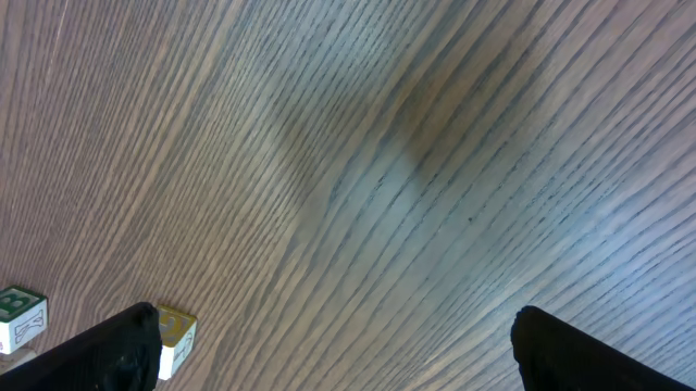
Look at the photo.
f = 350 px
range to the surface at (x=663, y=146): 0.166 m
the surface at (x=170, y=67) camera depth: 0.191 m
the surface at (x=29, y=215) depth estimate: 0.242 m
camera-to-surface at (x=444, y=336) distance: 0.223 m
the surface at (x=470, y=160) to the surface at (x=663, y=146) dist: 0.089 m
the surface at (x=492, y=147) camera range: 0.179 m
